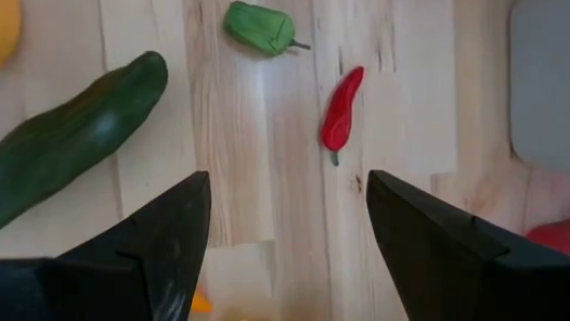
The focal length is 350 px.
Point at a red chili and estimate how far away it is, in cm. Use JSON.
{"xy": [341, 111], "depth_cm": 21.2}
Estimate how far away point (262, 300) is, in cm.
22.0
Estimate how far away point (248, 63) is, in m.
0.208
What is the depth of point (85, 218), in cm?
19.7
